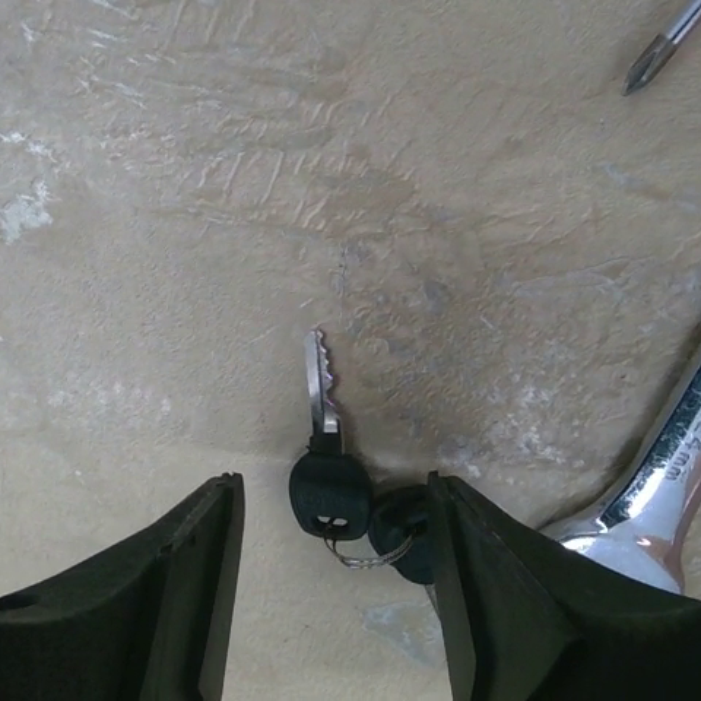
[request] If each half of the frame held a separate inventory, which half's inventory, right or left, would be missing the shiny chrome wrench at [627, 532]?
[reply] Left
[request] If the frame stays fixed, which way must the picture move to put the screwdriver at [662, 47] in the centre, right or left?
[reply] Left
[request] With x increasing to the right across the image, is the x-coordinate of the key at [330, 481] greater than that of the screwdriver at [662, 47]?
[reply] No
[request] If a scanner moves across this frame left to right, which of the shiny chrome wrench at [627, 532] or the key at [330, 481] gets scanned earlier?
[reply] The key
